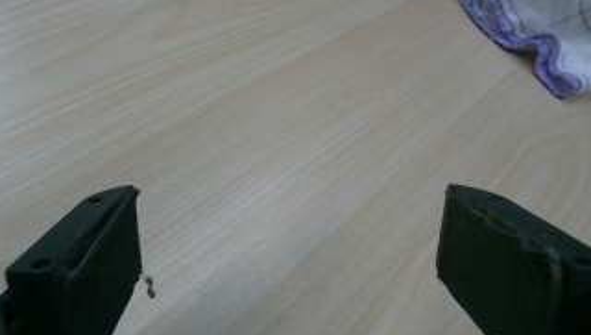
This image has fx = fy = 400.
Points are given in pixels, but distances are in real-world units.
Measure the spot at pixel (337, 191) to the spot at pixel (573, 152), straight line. Estimated: 0.140 meters.
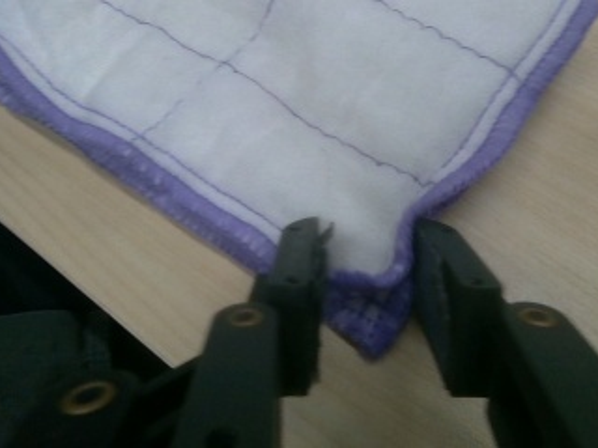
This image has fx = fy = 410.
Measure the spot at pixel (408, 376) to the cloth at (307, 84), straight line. Estimated: 0.087 meters.
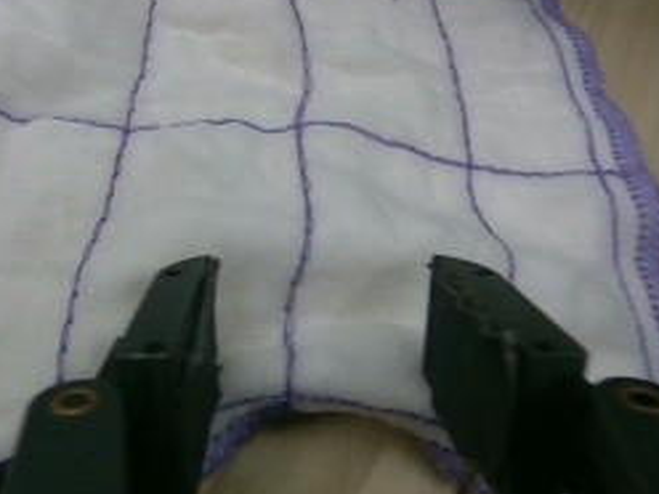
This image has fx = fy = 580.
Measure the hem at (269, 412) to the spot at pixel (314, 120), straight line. Estimated: 0.078 meters.
